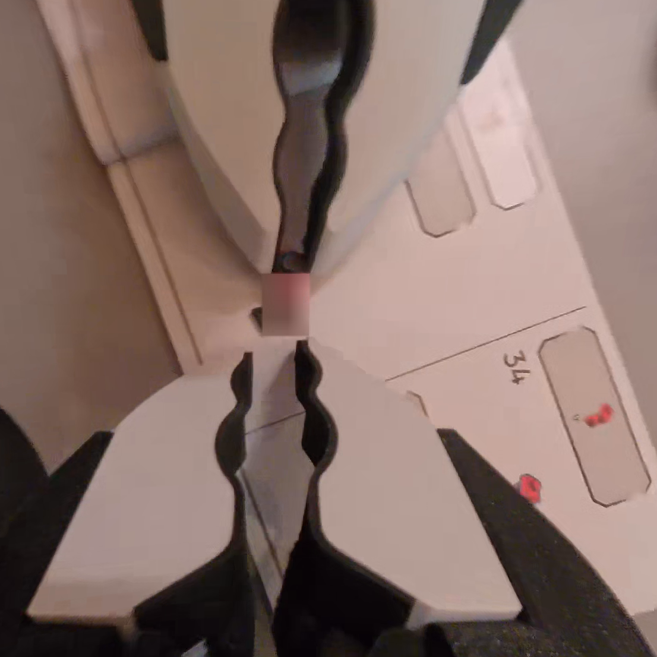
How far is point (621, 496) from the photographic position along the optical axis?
0.154 metres

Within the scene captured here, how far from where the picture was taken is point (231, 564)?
6.6 centimetres

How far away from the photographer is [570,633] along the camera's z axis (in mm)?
60

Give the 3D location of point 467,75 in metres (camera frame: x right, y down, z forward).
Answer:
(0.028, -0.052, 0.113)

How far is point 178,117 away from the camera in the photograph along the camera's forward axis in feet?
0.351

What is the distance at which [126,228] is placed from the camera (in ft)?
0.493

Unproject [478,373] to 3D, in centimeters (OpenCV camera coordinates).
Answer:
(4.5, 1.6, 15.4)

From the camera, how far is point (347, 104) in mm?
110

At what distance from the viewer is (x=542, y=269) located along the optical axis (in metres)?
0.159

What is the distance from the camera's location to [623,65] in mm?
168

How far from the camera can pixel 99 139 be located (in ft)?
0.470
